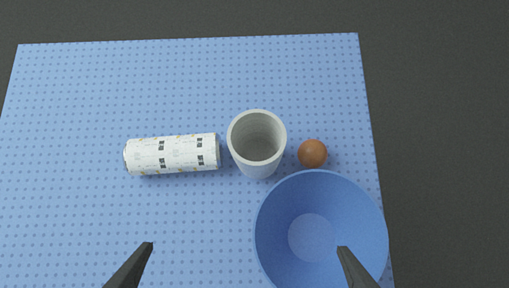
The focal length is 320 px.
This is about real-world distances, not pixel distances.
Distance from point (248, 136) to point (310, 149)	0.091 m
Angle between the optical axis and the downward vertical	18°
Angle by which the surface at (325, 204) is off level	53°
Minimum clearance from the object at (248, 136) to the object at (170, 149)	0.018 m
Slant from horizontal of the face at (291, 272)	55°
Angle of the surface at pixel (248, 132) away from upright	3°
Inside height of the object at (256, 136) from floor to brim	0.101 m
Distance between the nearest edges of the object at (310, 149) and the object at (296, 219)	0.035 m
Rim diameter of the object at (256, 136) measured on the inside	0.063 m
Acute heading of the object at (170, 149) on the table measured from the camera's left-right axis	4°
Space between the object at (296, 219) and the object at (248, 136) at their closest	0.020 m
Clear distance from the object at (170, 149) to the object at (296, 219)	0.090 m
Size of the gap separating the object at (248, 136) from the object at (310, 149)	0.024 m
